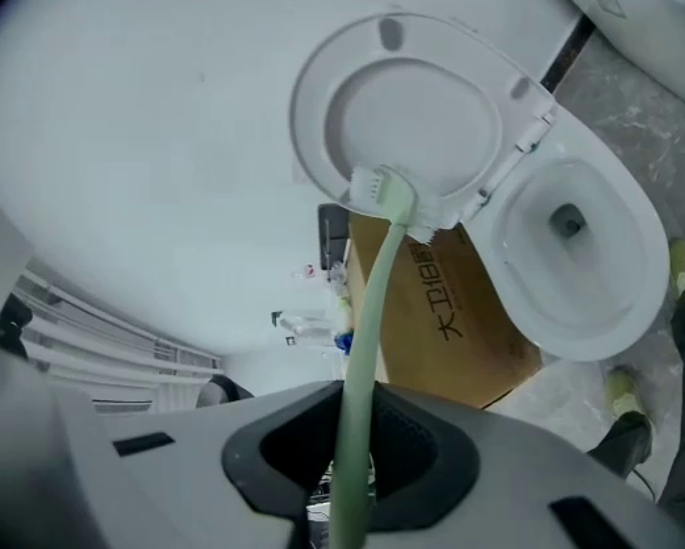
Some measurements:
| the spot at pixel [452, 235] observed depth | 0.66 m. |
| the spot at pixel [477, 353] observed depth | 0.48 m. |
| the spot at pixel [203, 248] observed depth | 0.86 m. |
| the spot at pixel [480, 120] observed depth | 0.24 m. |
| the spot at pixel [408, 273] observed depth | 0.58 m. |
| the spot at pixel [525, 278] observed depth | 0.35 m. |
